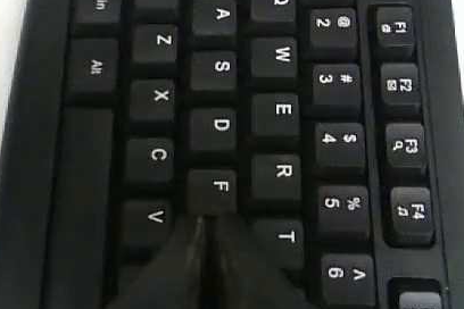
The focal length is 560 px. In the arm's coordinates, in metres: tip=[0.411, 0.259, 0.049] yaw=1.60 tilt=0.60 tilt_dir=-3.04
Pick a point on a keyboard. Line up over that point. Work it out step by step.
Keyboard: pixel (246, 58)
Going straight down, the gripper lands at: (211, 279)
Error right in the picture ≈ 0.011 m
Error up in the picture ≈ 0.068 m
Picture right, in the arm's axes = (cos(yaw), sin(yaw)) = (cos(1.60), sin(1.60)) = (-0.029, 1.000)
Picture up, in the arm's axes = (-sin(yaw), cos(yaw)) = (-1.000, -0.029)
Move = error right × picture right + error up × picture up = 0.011 × (-0.029, 1.000) + 0.068 × (-1.000, -0.029) = (-0.068, 0.009) m
New position = tip + move = (0.411, 0.259) + (-0.068, 0.009) = (0.343, 0.268) m
Distance to move = √((-0.068)² + 0.009²) = 0.069 m
Lined up before the move (within 0.02 m)? 0.069 ≥ 0.02, so no
